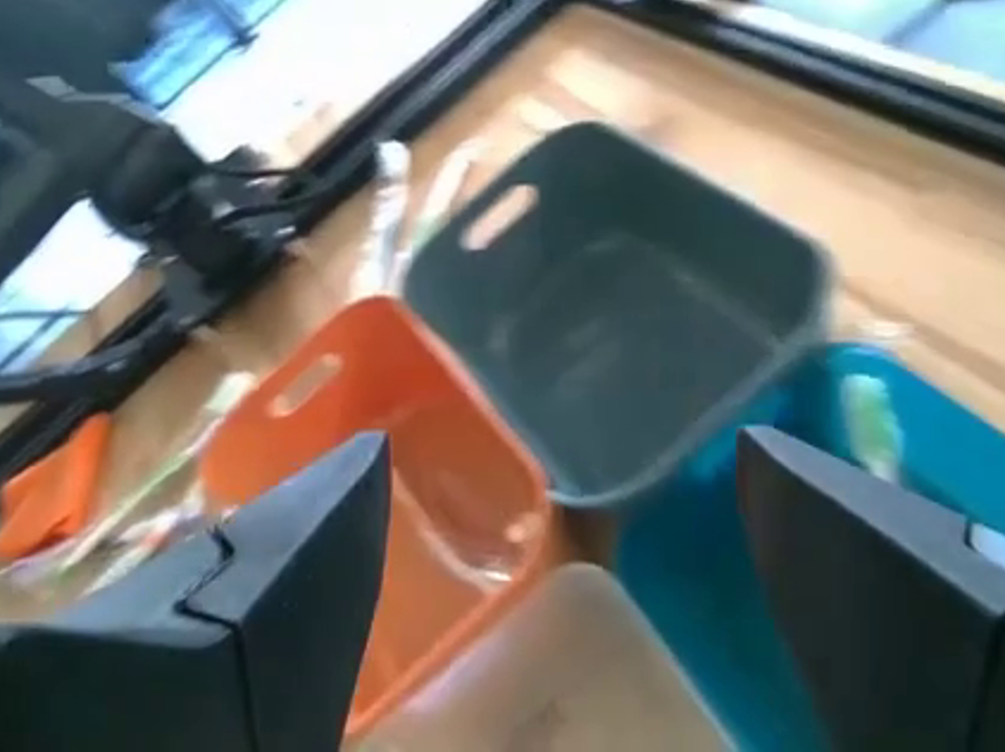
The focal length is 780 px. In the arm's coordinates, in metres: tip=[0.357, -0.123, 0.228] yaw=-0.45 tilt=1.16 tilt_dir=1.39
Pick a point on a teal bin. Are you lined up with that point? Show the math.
Teal bin: pixel (682, 553)
Going straight down, the gripper lands: below the picture
Gap right in the picture ≈ -0.053 m
Gap up in the picture ≈ 0.081 m
Picture right, in the arm's axes = (cos(yaw), sin(yaw)) = (cos(-0.45), sin(-0.45)) = (0.900, -0.435)
Picture up, in the arm's axes = (-sin(yaw), cos(yaw)) = (0.435, 0.900)
Move = gap right × picture right + gap up × picture up = -0.053 × (0.900, -0.435) + 0.081 × (0.435, 0.900) = (-0.012, 0.096) m
Target = tip + move = (0.357, -0.123) + (-0.012, 0.096) = (0.345, -0.027) m
Length of the move = √((-0.012)² + 0.096²) = 0.097 m
Lined up (within 0.02 m)? 0.097 ≥ 0.02, so no
